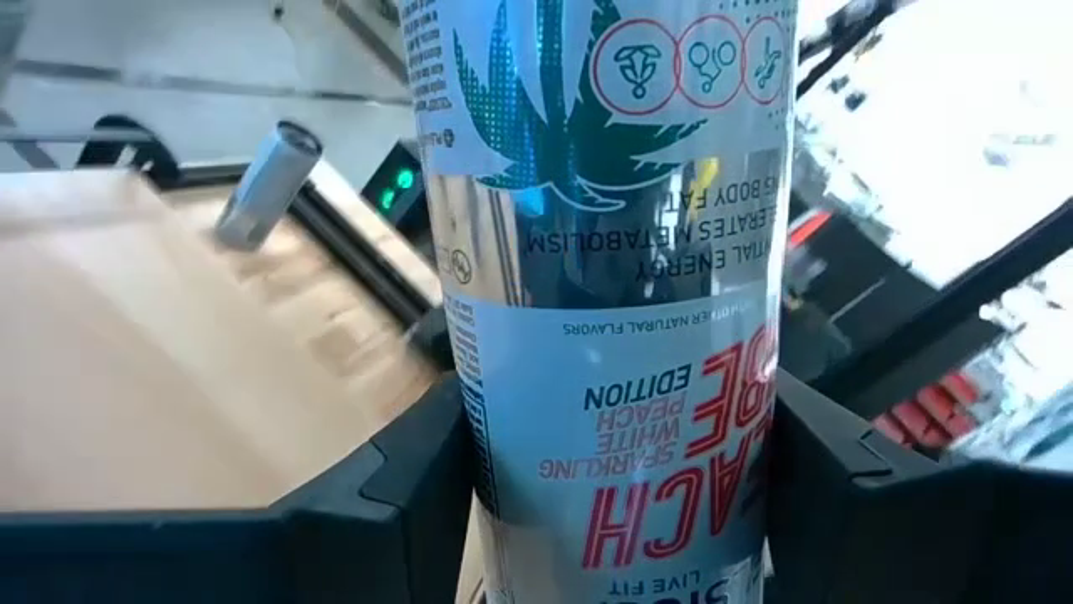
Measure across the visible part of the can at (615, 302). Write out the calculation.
Physical span ≈ 4.7 cm
Opposite edges: (445, 302), (778, 302)
Span in the image = 778 − 445 = 333 px
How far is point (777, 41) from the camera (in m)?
0.066
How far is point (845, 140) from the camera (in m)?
4.199
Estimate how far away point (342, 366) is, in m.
0.643
